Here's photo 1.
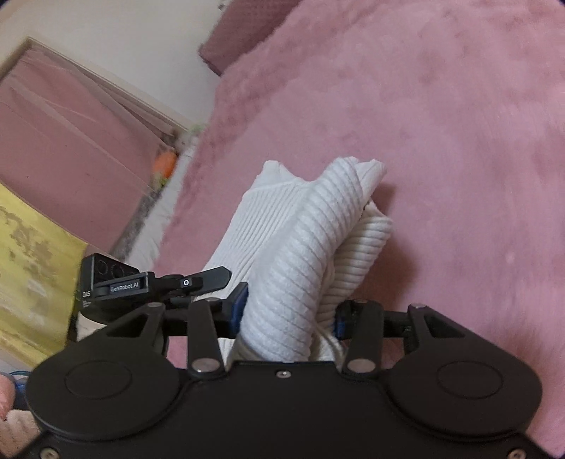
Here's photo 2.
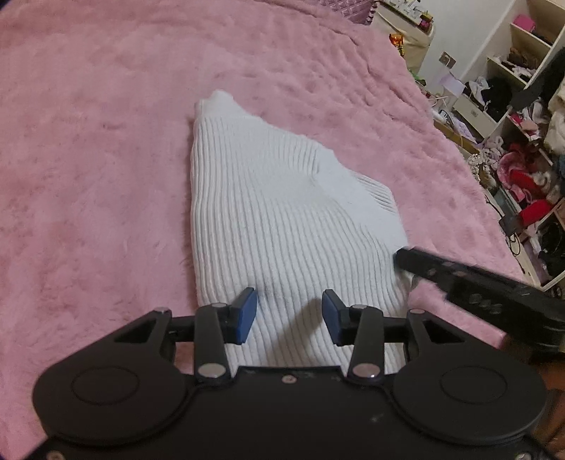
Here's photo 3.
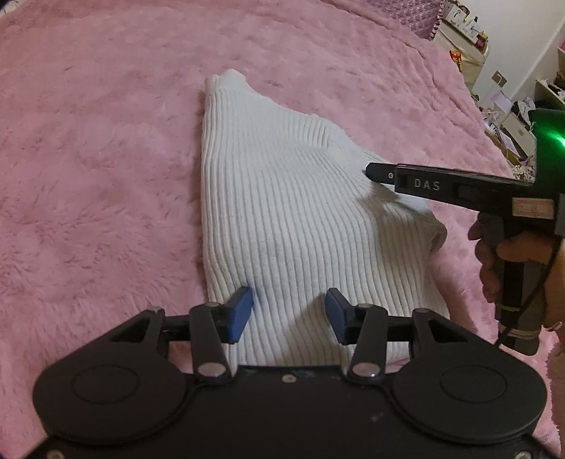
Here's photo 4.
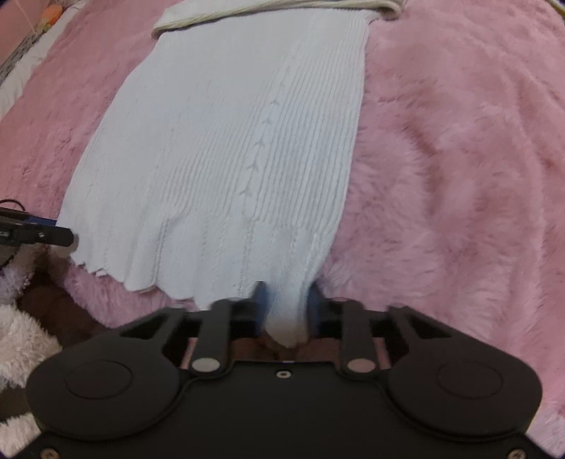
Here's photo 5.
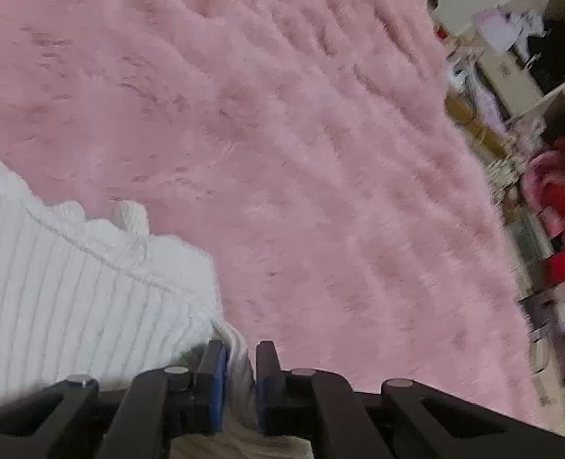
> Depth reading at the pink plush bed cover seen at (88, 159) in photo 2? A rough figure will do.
190 mm from the camera.
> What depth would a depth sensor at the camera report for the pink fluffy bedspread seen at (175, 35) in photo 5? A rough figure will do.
297 mm, roughly.
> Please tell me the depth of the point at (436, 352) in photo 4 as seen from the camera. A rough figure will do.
Its depth is about 56 mm.
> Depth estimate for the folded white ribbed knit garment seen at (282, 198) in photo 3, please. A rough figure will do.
The depth is 185 mm.
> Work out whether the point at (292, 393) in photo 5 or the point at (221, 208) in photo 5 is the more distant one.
That would be the point at (221, 208) in photo 5.
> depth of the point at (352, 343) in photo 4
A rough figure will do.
Roughly 67 mm.
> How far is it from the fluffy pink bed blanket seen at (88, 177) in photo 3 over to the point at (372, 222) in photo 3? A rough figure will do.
Close to 232 mm.
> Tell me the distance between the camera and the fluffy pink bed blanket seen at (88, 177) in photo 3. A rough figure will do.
It's about 168 mm away.
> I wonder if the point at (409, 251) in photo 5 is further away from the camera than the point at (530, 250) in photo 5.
no
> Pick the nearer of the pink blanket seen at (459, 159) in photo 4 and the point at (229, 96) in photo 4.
The pink blanket seen at (459, 159) in photo 4, it seems.
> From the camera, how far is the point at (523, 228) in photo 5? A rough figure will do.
The camera is 1696 mm from the point at (523, 228) in photo 5.
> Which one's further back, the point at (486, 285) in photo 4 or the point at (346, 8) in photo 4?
The point at (346, 8) in photo 4 is more distant.
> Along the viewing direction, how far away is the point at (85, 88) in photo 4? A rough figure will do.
It's roughly 311 mm from the lens.
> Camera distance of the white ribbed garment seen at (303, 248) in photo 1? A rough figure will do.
About 103 mm from the camera.
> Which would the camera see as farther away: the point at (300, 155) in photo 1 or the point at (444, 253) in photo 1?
The point at (300, 155) in photo 1, I'd say.
